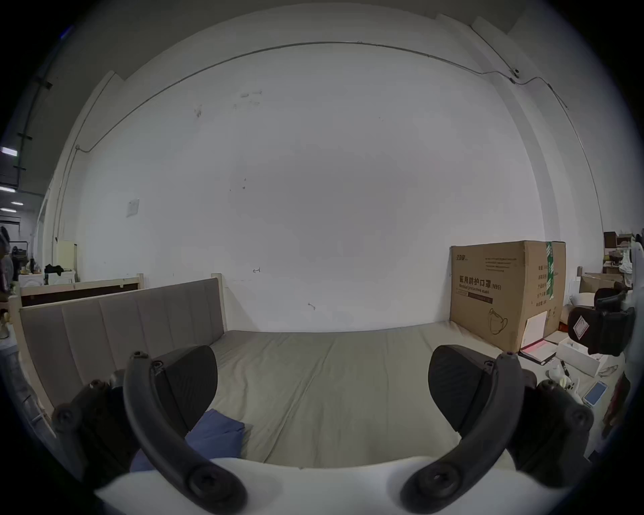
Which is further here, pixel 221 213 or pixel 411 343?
pixel 221 213

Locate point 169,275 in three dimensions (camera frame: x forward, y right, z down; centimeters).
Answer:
(115.6, -117.6, 12.8)

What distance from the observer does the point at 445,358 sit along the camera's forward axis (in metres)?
0.067

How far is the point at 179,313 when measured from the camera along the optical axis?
0.688m

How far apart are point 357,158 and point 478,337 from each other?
4.176 ft

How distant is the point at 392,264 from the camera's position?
3.601 feet

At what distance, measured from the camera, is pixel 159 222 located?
45.76 inches

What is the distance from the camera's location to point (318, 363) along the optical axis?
732mm

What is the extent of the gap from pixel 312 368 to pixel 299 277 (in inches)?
21.70

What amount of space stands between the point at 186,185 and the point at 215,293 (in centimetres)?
87.2

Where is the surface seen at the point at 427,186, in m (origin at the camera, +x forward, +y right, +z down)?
(1.083, 0.695, -0.478)

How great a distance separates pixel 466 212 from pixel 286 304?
4.456 ft

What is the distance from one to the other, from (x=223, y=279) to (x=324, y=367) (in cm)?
85.0

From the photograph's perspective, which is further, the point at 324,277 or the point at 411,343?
the point at 324,277

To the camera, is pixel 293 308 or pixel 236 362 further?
pixel 293 308

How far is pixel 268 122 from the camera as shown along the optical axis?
1128 millimetres

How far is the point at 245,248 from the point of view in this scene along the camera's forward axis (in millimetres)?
1132

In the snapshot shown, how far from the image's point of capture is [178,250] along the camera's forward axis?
115.2 centimetres

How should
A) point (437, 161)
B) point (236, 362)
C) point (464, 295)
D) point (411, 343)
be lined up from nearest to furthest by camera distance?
point (236, 362) < point (411, 343) < point (464, 295) < point (437, 161)

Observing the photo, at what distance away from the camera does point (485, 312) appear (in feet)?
2.380

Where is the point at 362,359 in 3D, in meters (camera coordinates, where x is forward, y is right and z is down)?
(0.735, 0.172, 0.435)

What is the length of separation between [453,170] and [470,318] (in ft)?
3.298

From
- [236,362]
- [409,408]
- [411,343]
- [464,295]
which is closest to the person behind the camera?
[409,408]
